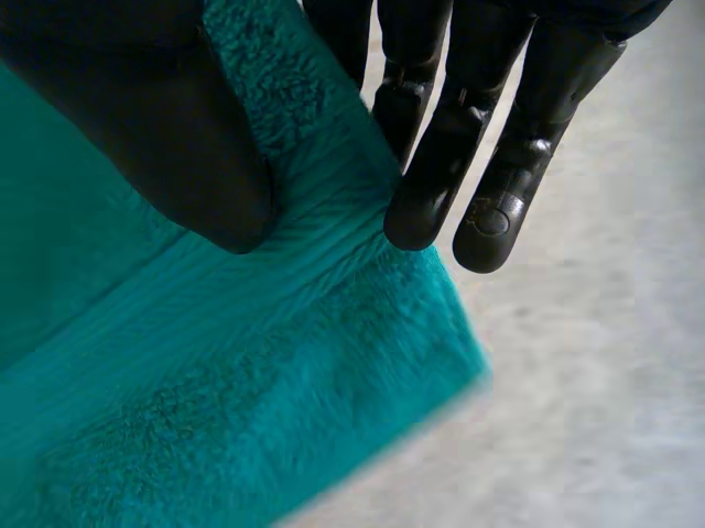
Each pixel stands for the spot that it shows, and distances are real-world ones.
Input: How far would I have to move to get from pixel [491, 455] to pixel [472, 450] in a straight line?
Output: 2.4 cm
Input: Find the distance between pixel [565, 325] and the camera.
Output: 53.1 cm
Input: How far is pixel [575, 493] located from pixel [629, 362]?
Output: 16.3 cm
Input: depth of pixel [575, 493]
Output: 48.3 cm
